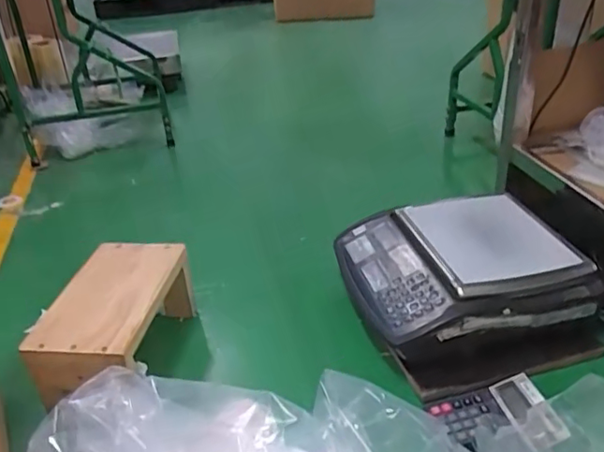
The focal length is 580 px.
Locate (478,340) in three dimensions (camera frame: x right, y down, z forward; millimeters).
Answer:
(285, 185, 947)

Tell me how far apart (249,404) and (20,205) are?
1.134 metres

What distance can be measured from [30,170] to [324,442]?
1.482 m

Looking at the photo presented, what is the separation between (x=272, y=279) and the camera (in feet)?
4.521

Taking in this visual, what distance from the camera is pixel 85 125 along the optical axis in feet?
6.222

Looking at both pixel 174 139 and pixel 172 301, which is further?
pixel 174 139

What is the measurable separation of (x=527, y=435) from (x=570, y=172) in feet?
2.166

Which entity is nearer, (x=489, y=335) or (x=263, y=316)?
(x=489, y=335)

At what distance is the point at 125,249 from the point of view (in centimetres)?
104.9

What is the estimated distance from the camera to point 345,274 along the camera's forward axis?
1093 millimetres

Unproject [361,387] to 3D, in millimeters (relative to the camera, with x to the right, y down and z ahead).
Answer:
(66, 179, 646)

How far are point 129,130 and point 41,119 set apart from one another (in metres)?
0.270

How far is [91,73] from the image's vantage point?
208.3 centimetres

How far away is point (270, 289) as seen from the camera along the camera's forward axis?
1383 millimetres

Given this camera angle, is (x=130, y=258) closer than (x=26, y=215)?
Yes

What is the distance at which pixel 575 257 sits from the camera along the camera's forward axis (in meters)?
0.976

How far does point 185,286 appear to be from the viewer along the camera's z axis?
3.554 feet

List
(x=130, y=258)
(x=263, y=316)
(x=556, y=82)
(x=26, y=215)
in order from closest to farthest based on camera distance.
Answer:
(x=130, y=258)
(x=556, y=82)
(x=263, y=316)
(x=26, y=215)

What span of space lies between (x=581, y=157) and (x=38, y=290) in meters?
1.393

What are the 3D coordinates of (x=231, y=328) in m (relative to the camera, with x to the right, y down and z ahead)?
(-0.167, 0.246, 1.391)

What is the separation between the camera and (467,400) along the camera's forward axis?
0.887 meters

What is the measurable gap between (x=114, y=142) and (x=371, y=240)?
1.190 meters

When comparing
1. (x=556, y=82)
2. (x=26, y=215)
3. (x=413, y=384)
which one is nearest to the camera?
(x=413, y=384)
